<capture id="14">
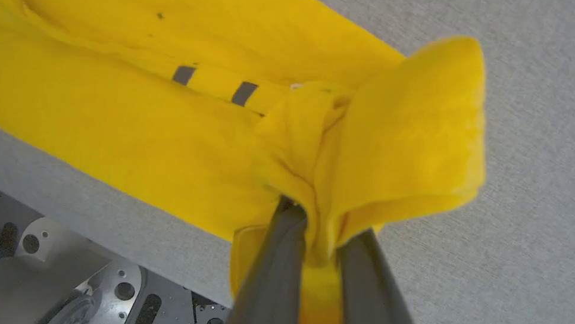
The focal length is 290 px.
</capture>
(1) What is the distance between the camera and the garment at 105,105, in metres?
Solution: 0.160
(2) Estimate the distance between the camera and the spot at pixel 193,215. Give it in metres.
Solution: 0.173
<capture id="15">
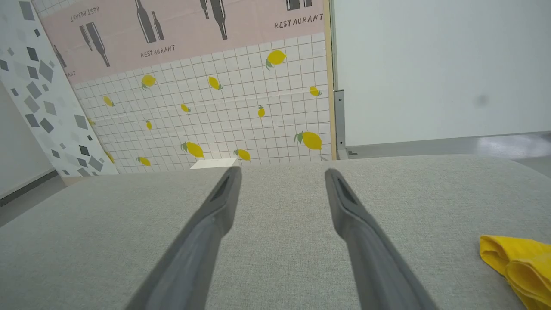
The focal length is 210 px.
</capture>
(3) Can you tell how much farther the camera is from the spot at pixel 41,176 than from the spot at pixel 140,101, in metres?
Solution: 0.655
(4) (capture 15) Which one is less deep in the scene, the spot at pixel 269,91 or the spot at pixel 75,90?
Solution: spot at pixel 269,91
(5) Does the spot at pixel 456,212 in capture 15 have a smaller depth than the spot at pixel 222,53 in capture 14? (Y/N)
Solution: N.
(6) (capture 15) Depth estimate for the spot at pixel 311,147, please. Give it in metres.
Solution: 0.966
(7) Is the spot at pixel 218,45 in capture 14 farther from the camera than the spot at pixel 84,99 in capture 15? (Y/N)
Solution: N.
